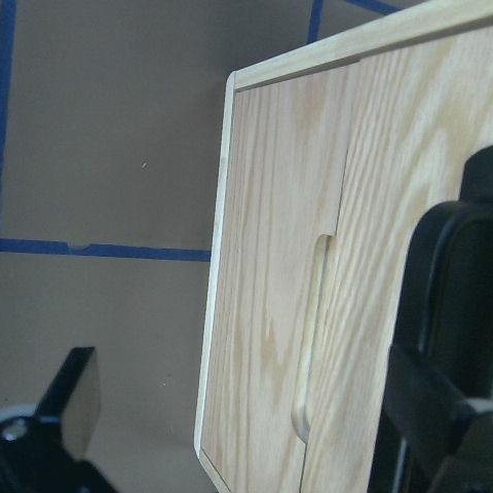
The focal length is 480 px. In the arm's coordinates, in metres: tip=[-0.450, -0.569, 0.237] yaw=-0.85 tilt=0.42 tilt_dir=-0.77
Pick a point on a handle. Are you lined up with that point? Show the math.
Handle: pixel (486, 235)
Spot straight below the gripper: (105, 248)
Offset right in the image ≈ 0.077 m
Offset up in the image ≈ 0.040 m
Image right, in the arm's axes = (cos(yaw), sin(yaw)) = (cos(-0.85), sin(-0.85)) = (0.660, -0.751)
Image up, in the arm's axes = (-sin(yaw), cos(yaw)) = (0.751, 0.660)
Move = offset right × image right + offset up × image up = 0.077 × (0.660, -0.751) + 0.040 × (0.751, 0.660) = (0.081, -0.031) m
New position = tip + move = (-0.450, -0.569) + (0.081, -0.031) = (-0.369, -0.600) m
Length of the move = √(0.081² + (-0.031)²) = 0.087 m
Lined up (within 0.02 m)? 0.087 ≥ 0.02, so no
